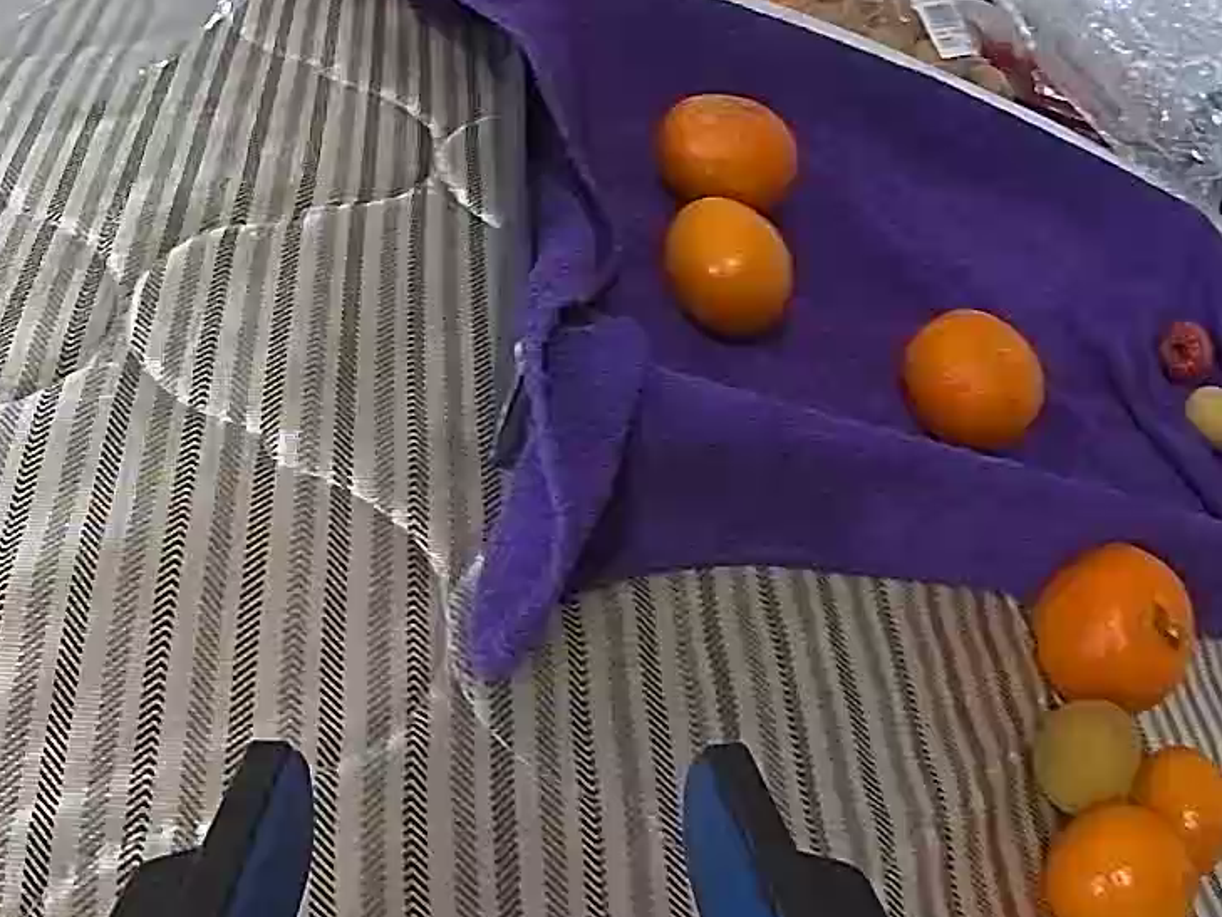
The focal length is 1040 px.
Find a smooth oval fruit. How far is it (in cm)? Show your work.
Position in the image: (724, 253)
Opposite edges: (667, 228), (786, 307)
Apparent size = √((786 - 667)² + (307 - 228)²) = 143 px
Actual size ≈ 3.6 cm
Distance from the camera = focal length × actual size / apparent size = 1040 × 3.6 / 143 = 26.2 cm
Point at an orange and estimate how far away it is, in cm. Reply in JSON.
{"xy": [1115, 617], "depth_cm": 20.7}
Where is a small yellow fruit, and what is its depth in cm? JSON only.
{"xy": [1087, 746], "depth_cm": 19.5}
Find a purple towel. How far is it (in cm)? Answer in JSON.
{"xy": [678, 451], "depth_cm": 19.7}
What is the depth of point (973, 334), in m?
0.25
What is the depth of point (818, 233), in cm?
30.4
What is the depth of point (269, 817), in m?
0.10
